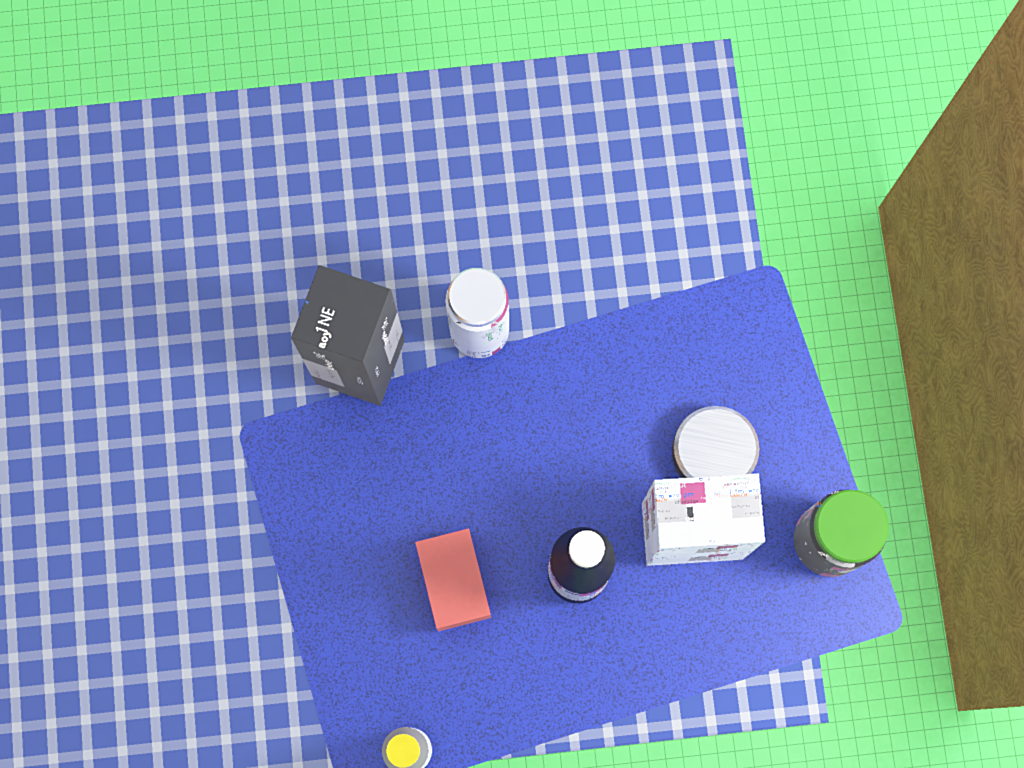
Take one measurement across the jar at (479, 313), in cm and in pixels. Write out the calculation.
Actual size ~ 6.0 cm
Opposite edges: (447, 313), (508, 313)
Size in the image = 508 - 447 = 61 px
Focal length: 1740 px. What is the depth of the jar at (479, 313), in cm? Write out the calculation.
Distance from the camera = focal length * actual size / size in the image = 1740 * 6.0 / 61 = 171.1 cm
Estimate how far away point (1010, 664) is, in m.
2.164
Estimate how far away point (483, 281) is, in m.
1.656
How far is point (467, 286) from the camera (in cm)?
165.5
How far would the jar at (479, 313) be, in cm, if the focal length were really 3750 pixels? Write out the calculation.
Distance from the camera = focal length * actual size / size in the image = 3750 * 6.0 / 61 = 368.9 cm
